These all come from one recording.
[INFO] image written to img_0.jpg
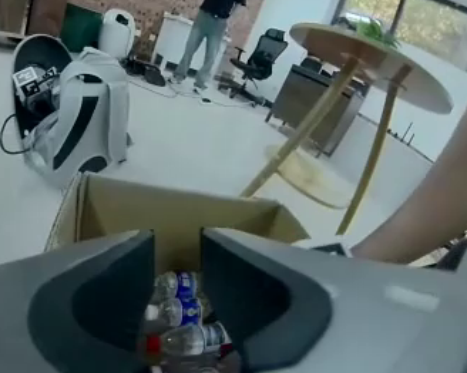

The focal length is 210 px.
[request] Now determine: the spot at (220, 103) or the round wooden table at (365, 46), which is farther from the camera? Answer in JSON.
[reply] {"estimate": "spot at (220, 103)"}
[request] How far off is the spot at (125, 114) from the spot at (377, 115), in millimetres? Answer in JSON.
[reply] {"estimate_mm": 3459}
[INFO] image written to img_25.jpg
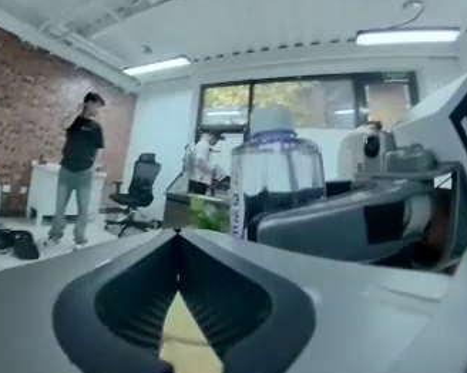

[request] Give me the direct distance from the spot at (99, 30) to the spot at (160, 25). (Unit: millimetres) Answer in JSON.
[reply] {"estimate_mm": 892}
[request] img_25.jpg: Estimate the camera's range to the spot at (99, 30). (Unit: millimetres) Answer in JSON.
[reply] {"estimate_mm": 2023}
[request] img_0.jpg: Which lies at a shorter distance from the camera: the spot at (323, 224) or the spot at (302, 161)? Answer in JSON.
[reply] {"estimate": "spot at (302, 161)"}
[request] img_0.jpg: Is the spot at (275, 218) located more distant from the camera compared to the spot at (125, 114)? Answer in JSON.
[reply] {"estimate": false}
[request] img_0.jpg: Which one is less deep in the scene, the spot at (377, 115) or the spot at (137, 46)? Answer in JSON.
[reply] {"estimate": "spot at (137, 46)"}
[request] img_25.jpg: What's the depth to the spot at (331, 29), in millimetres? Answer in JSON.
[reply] {"estimate_mm": 2305}
